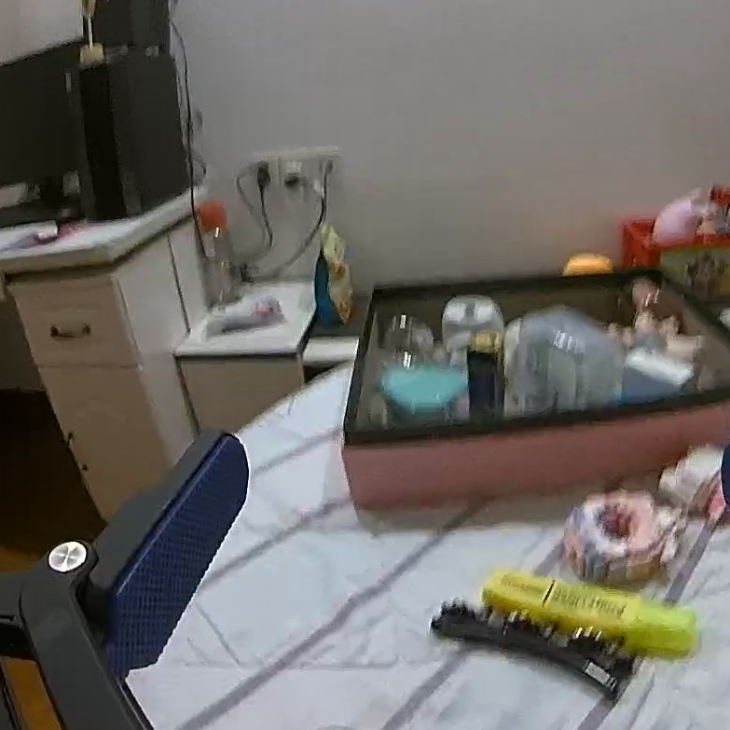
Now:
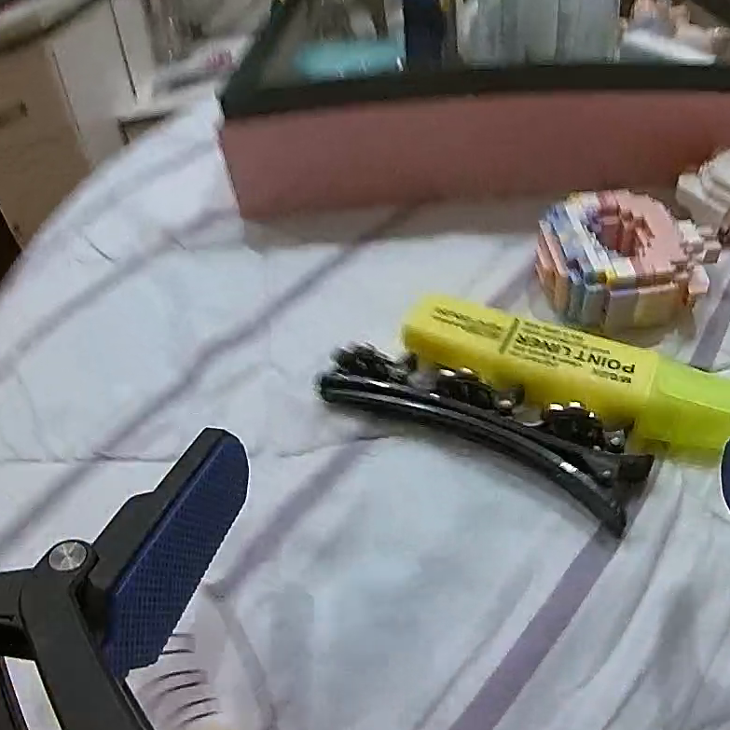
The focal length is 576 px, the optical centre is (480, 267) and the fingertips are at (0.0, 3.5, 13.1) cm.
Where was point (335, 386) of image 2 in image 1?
[444, 626]
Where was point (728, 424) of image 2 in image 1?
[683, 635]
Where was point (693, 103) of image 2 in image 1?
[671, 420]
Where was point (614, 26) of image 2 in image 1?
[618, 360]
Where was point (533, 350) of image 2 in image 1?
[563, 600]
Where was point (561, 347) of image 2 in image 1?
[580, 598]
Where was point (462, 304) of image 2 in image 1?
[519, 574]
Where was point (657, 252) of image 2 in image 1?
[641, 535]
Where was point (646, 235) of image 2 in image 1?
[634, 526]
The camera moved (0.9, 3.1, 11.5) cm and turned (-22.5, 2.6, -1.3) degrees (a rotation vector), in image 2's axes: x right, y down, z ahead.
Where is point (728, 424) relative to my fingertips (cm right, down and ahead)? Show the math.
In image 1: (683, 635)
Lens distortion: too large to triangulate
Estimated depth ≈ 14.1 cm
Right of the camera ≈ 6.7 cm
Down from the camera ≈ 4.2 cm
Offset = (right, down, depth) - fingertips = (6.7, 4.2, 14.1) - (0.0, 3.5, 13.1) = (6.7, 0.7, 1.0) cm
Is that point where the fingertips would close? no
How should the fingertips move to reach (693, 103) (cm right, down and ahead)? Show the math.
In image 1: (671, 420)
Lens distortion: too large to triangulate
Estimated depth ≈ 22.2 cm
Right of the camera ≈ 8.9 cm
Down from the camera ≈ -6.8 cm
Offset = (right, down, depth) - fingertips = (8.9, -6.8, 22.2) - (0.0, 3.5, 13.1) = (8.9, -10.3, 9.1) cm
Is that point where the fingertips would close? no
